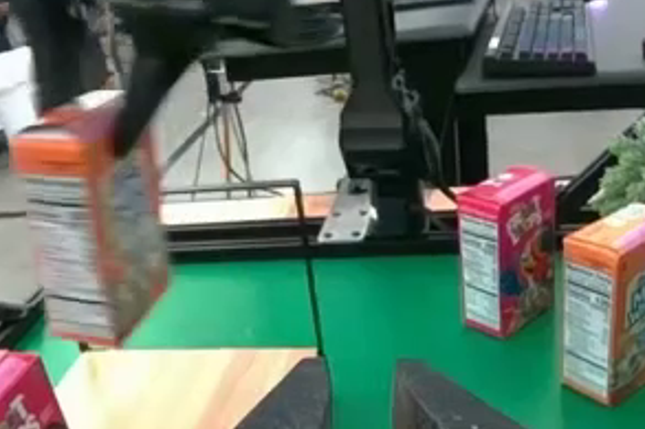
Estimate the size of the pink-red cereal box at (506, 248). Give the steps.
True span ≈ 13.4 cm
Opposite edges: (506, 170), (506, 335)
Span in the image = 335 − 170 = 165 px
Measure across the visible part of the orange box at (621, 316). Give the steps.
True span ≈ 13.5 cm
Opposite edges: (619, 401), (624, 208)
Span in the image = √((624 − 619)² + (401 − 208)²) = 193 px
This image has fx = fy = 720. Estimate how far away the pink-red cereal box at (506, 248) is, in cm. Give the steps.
Distance from the camera = focal length × true span / span in the image = 720 × 13.4 / 165 = 58.5 cm
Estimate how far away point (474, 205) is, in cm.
55.1
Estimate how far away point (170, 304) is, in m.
0.728
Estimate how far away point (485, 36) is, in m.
1.194
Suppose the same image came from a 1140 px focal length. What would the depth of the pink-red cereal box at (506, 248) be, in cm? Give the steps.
Distance from the camera = focal length × true span / span in the image = 1140 × 13.4 / 165 = 92.6 cm
